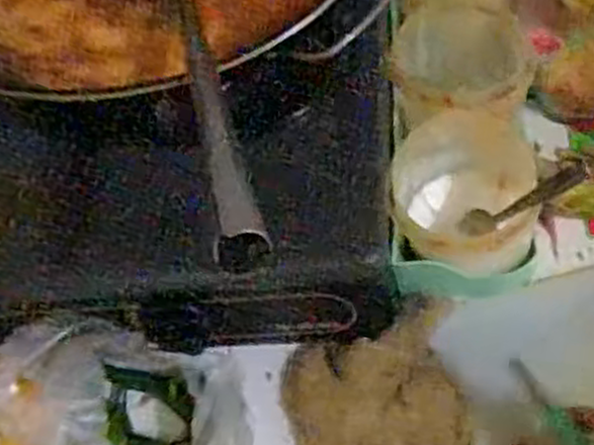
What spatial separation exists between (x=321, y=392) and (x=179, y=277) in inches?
4.94

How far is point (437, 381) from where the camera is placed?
0.551 meters

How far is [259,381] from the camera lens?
0.597m

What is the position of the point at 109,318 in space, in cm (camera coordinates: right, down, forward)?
(-11.7, 6.3, 55.0)

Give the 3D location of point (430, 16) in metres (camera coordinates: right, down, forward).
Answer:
(0.104, -0.159, 0.616)

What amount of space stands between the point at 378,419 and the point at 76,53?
307 millimetres

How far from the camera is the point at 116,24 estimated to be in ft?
1.781

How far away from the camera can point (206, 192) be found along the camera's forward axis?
1.840 feet

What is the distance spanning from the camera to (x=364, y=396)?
0.559 meters

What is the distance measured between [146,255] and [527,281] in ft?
0.885

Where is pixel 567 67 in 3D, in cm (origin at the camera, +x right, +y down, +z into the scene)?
(21.3, -12.4, 60.9)

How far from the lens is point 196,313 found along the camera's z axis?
55.7cm

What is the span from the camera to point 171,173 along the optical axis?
55.9 cm

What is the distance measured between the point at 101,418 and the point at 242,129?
0.217 m

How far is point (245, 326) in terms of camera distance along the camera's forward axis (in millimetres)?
564

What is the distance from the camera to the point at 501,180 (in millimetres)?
585

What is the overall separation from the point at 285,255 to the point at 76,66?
17.6 cm
